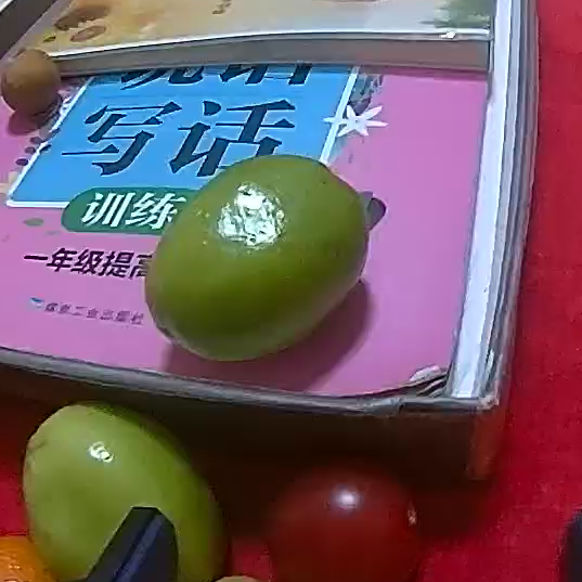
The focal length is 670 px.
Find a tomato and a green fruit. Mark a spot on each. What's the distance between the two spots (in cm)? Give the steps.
Tomato: at (341, 533), depth ~ 12.5 cm
Green fruit: at (270, 245), depth ~ 13.8 cm
Difference in the image plane ~ 5.9 cm
Depth difference = 13.8 - 12.5 = 1.3 cm
Straight-line distance = sqrt(difference in the image plane**2 + depth difference**2) = sqrt(5.9**2 + 1.3**2) = 6.0 cm
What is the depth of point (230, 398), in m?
0.122
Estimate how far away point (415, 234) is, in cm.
18.1
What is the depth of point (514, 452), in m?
0.144
